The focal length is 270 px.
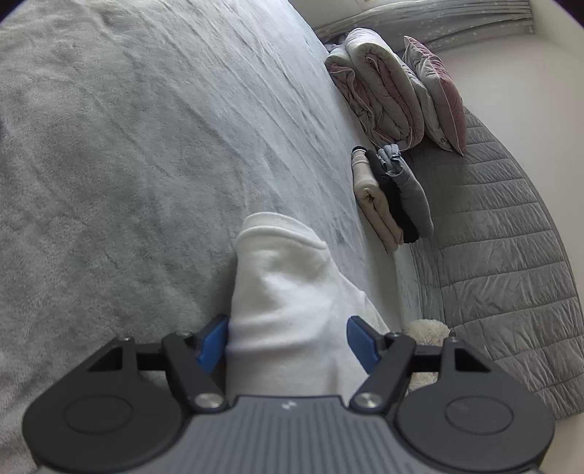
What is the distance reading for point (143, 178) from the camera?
12.3 cm

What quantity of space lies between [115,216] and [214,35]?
10.27 inches

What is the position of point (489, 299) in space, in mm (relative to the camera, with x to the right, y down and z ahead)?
(635, 133, 683)

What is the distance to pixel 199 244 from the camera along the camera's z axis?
0.479 feet

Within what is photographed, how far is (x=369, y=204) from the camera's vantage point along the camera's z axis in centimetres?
51.4

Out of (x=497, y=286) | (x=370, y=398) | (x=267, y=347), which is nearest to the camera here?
(x=370, y=398)

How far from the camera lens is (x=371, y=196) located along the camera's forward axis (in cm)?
51.4

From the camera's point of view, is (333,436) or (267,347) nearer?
(333,436)

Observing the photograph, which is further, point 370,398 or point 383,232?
point 383,232

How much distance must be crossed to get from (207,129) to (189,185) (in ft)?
0.181

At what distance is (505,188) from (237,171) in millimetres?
1166

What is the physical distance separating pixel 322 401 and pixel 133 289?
0.295 ft

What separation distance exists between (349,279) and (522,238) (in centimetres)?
87.4

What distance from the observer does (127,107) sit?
0.118 metres

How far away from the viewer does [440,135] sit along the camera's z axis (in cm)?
100.5

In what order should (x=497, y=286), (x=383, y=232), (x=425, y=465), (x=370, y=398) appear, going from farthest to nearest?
1. (x=497, y=286)
2. (x=383, y=232)
3. (x=370, y=398)
4. (x=425, y=465)

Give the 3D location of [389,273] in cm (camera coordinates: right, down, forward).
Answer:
(21.9, 3.6, 56.3)

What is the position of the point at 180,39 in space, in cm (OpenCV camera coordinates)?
(-9.4, -19.1, 16.9)

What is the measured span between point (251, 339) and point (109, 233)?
0.082 metres

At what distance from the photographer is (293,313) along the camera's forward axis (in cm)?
13.6

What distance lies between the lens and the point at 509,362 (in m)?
0.556

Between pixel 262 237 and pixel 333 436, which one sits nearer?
pixel 333 436

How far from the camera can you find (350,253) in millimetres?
375
